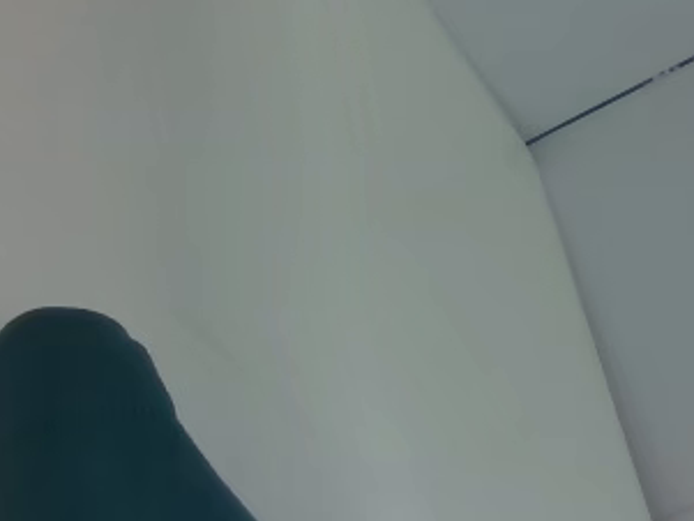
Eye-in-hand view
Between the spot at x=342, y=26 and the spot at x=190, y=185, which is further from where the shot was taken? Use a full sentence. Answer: Out of the spot at x=190, y=185 and the spot at x=342, y=26, the one further from the camera is the spot at x=342, y=26.
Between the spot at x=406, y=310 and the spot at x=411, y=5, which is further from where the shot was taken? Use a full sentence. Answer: Out of the spot at x=411, y=5 and the spot at x=406, y=310, the one further from the camera is the spot at x=411, y=5.
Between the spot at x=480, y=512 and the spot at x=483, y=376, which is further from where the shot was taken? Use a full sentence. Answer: Out of the spot at x=483, y=376 and the spot at x=480, y=512, the one further from the camera is the spot at x=483, y=376.
